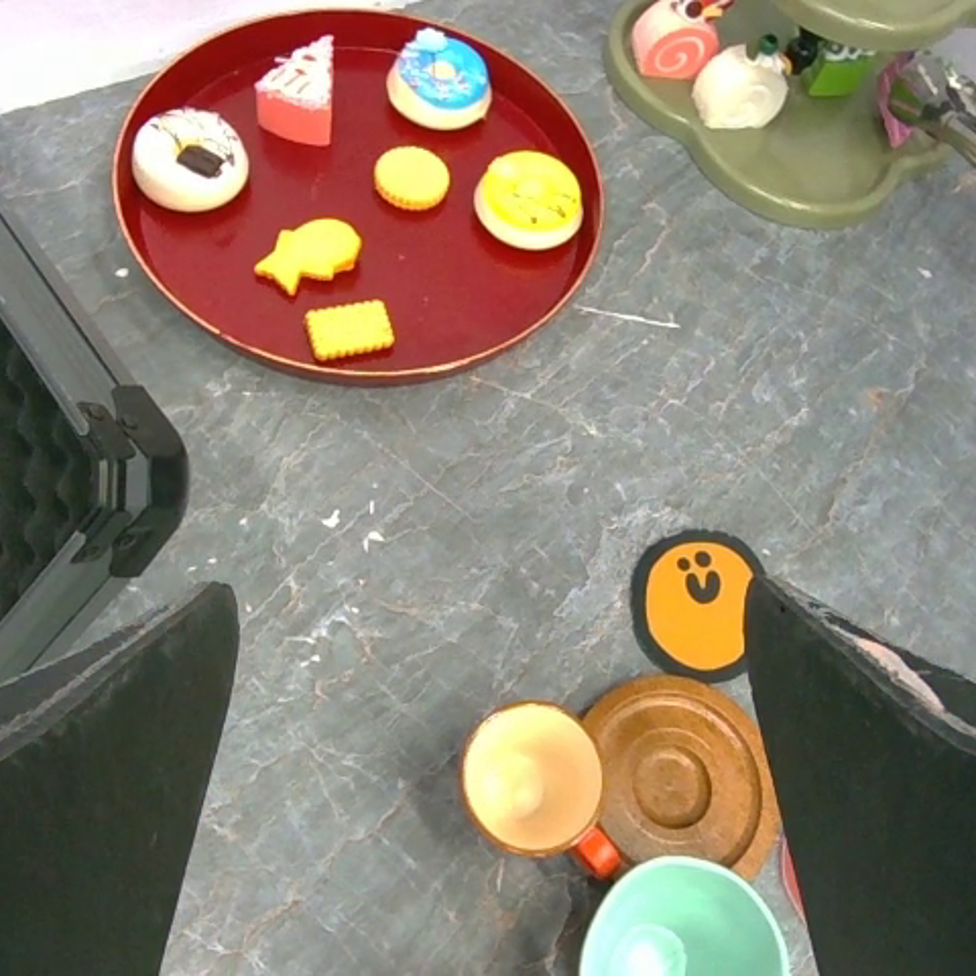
How far apart sideways are the gripper tips and the red plate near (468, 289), and in what direction? (Unit: centimetres)
left 1.4cm
Given the gripper's current pointing direction, how far ahead of the fingertips is the red plate? (Unit: centimetres)
36.3cm
If you want to line up with the yellow donut near (529, 204), is it a left or a right move?
right
What advance is still needed to bring the fingertips level with the yellow donut near (529, 204)? (Unit: centimetres)
40.3cm
